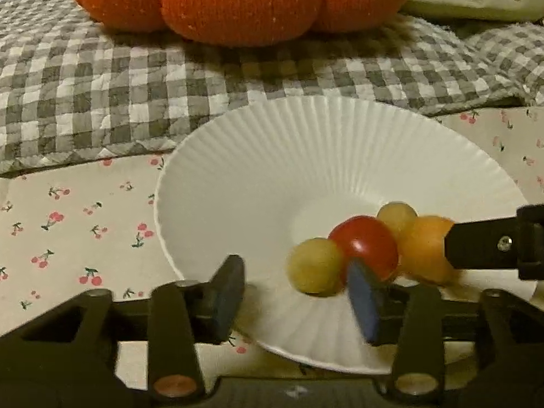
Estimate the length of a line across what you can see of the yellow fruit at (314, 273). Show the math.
Real size ≈ 2.8 cm
Endpoints: (311, 296), (320, 237)
Apparent size = √((320 − 311)² + (296 − 237)²) = 60 px
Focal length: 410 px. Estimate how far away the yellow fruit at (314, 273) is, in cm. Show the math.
Depth = focal length × real size / apparent size = 410 × 2.8 / 60 = 19.1 cm
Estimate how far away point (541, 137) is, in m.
0.33
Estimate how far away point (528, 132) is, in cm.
33.3
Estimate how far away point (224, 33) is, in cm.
29.1
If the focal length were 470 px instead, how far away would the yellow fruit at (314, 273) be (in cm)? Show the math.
Depth = focal length × real size / apparent size = 470 × 2.8 / 60 = 21.9 cm
